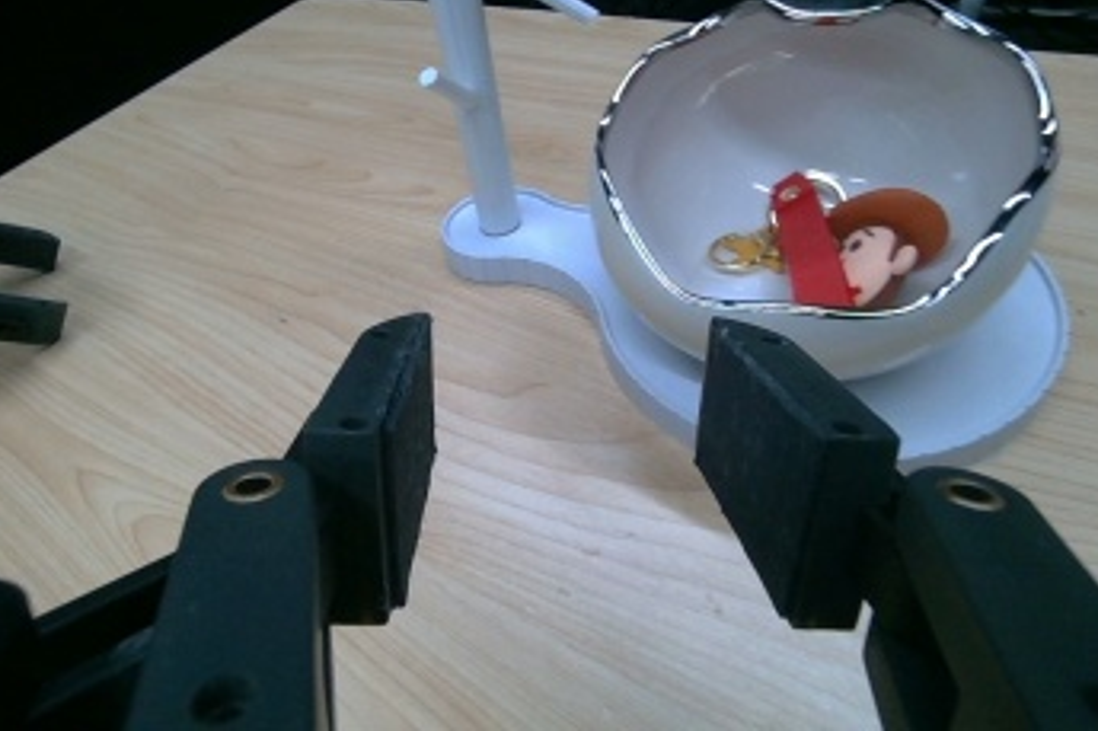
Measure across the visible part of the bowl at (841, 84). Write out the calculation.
Real size: about 12.7 cm
Opposite edges: (599, 141), (1044, 209)
Size in the image = sqrt((1044 - 599)^2 + (209 - 141)^2) = 450 px
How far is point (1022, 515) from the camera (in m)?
0.06
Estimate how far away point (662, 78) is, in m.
0.24
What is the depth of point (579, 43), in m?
0.49
